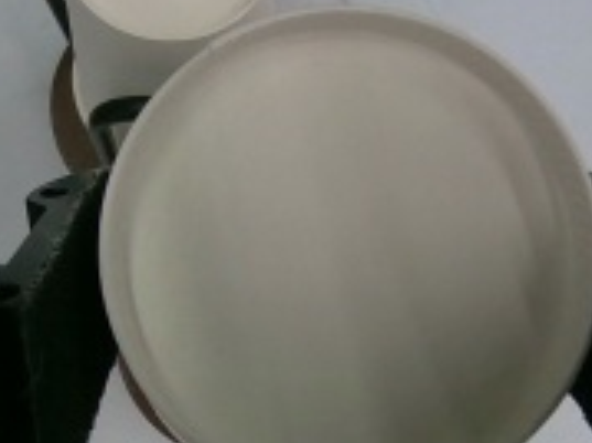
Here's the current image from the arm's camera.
pixel (534, 209) camera distance: 9.3 cm
pixel (362, 166) camera distance: 9.5 cm
pixel (381, 117) camera distance: 9.6 cm
pixel (322, 140) camera distance: 9.5 cm
